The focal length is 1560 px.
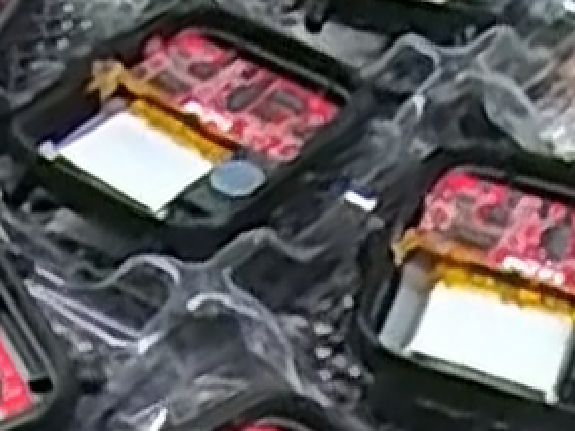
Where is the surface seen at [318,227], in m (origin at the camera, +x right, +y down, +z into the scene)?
(0.004, 0.002, 0.205)

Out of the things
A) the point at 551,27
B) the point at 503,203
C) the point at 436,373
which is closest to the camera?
the point at 436,373

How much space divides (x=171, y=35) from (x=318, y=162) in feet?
0.115

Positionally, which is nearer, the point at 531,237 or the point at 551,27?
the point at 531,237

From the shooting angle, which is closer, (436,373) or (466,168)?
(436,373)

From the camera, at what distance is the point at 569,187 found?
20.9cm

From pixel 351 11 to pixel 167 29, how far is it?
0.030m

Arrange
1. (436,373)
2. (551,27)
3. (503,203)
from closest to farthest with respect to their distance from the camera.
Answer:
(436,373) < (503,203) < (551,27)

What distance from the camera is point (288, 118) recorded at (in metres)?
0.217

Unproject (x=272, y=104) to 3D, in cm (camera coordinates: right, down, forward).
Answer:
(-0.2, -1.6, 21.9)

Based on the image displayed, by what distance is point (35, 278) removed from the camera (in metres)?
0.197

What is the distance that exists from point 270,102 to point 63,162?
3.0 centimetres

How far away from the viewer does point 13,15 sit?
231 mm

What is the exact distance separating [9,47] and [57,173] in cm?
2.8

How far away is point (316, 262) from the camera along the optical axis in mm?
203

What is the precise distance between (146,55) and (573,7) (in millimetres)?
68

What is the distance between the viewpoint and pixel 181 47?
227mm

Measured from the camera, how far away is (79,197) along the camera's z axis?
8.42 inches

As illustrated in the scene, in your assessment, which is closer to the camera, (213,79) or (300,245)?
(300,245)

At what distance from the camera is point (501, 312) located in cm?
19.3

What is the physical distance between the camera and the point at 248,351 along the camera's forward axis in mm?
188

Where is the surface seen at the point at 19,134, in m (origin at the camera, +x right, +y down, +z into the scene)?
(-0.037, -0.011, 0.214)
